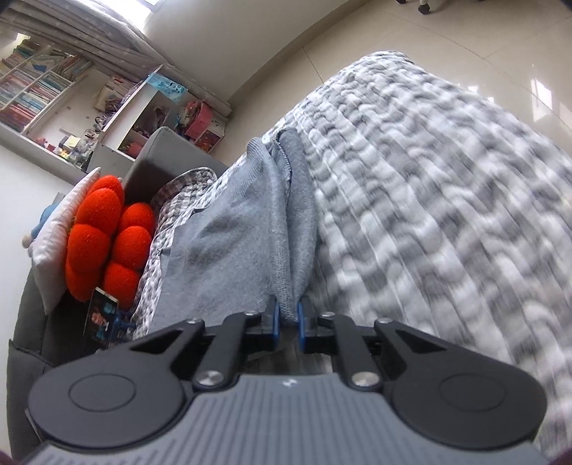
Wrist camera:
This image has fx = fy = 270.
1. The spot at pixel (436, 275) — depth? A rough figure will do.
15 centimetres
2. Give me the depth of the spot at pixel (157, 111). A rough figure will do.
169 centimetres
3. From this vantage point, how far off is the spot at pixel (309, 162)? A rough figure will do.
29 centimetres
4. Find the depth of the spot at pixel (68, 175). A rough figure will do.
108 centimetres
